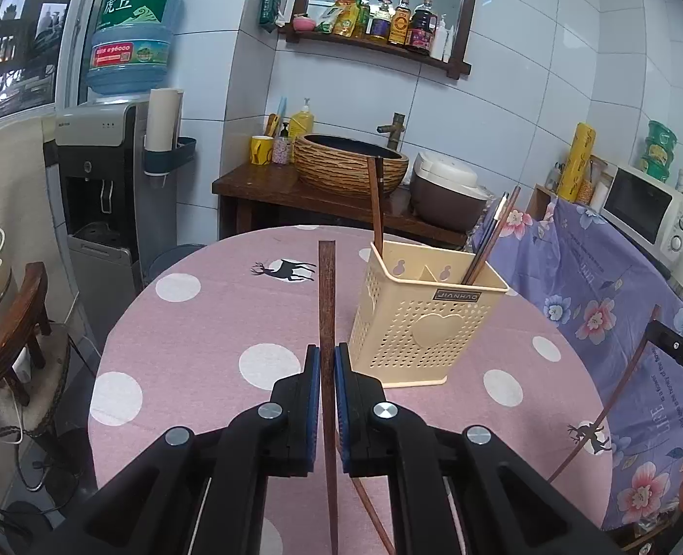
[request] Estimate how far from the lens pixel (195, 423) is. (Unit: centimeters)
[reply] 24.6 cm.
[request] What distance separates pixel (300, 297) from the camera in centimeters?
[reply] 45.2 cm.
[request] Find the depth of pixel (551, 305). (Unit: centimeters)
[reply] 91.9 cm.
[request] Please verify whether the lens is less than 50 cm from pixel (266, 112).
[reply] No.
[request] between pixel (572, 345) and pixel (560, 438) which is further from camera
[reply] Pixel (572, 345).
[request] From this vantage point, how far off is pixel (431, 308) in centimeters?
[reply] 27.2 cm.
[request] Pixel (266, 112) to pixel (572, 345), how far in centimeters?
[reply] 146.1 cm.
